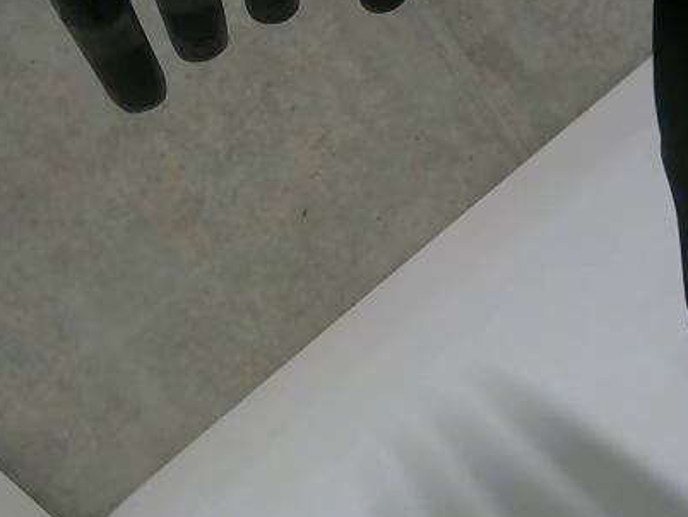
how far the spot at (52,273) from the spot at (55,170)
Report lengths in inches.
It's about 3.6 inches.
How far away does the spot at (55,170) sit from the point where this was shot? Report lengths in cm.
61.2 centimeters.
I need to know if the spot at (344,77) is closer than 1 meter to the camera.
Yes
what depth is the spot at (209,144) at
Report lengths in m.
It's about 0.627 meters away.
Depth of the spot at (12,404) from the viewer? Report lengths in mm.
The spot at (12,404) sits about 633 millimeters away.
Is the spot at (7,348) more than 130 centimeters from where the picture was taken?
No
